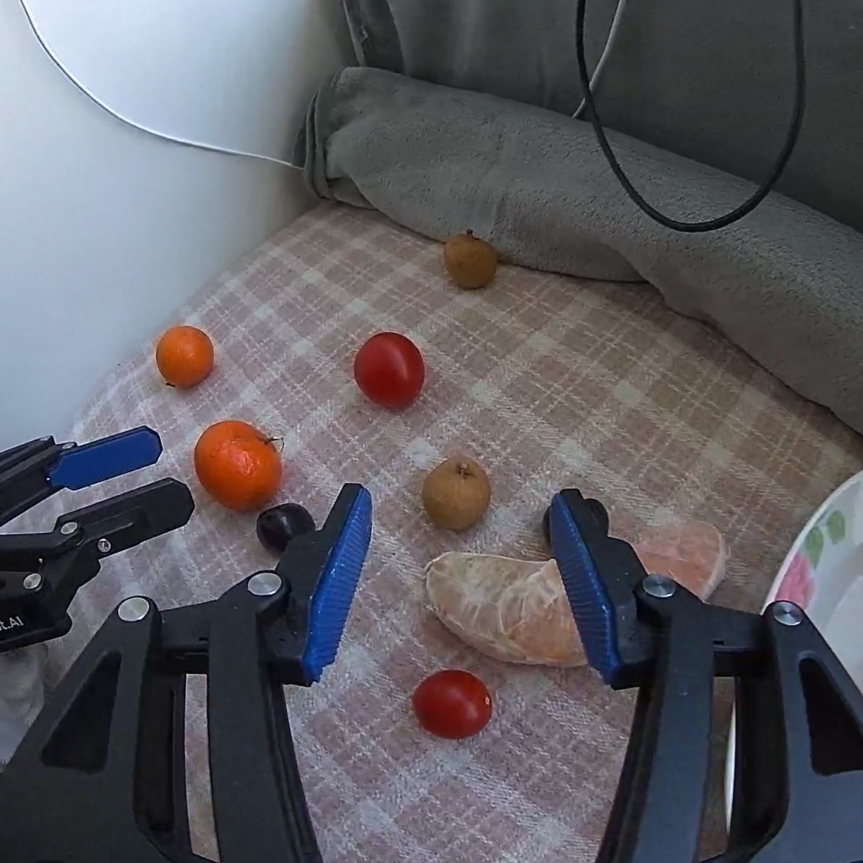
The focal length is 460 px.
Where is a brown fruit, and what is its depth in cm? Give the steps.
Position in the image: (454, 494)
Opposite edges: (428, 515), (485, 472)
Apparent size = √((485 - 428)² + (515 - 472)²) = 71 px
True size ≈ 2.6 cm
Depth = focal length · true size / apparent size = 460 · 2.6 / 71 = 16.8 cm
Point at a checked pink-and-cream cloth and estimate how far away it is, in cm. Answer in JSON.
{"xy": [561, 380], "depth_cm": 19.9}
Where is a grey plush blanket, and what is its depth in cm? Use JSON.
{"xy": [841, 317], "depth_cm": 12.9}
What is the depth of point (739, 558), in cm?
13.9
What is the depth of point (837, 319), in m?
0.131
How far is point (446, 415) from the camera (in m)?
0.200
